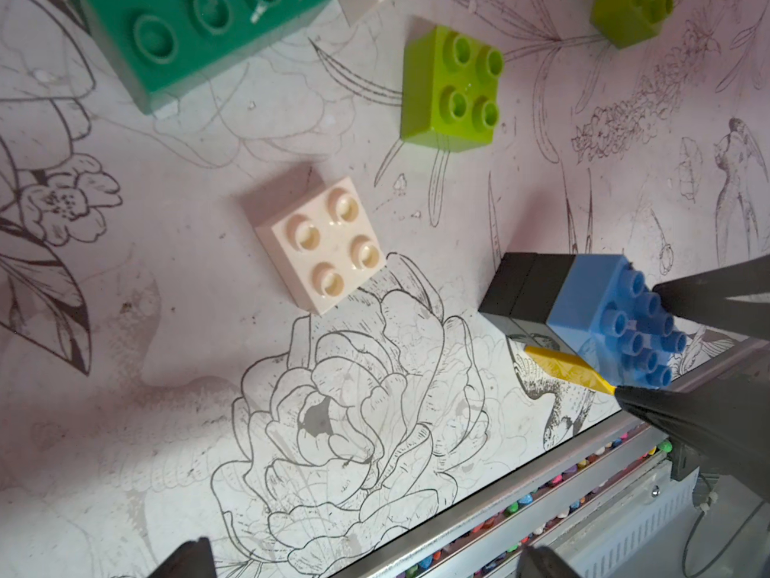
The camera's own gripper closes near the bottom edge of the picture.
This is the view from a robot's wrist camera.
- tool tip to the square lime brick at 453,68, in tool frame
Say it as you would aloud.
- Right one inch; up four inches; forward four inches
- To line the hand up with the small white brick at 318,240, how far left or right, and how far up or down? Say it as you would aloud.
- Left one inch; up two inches
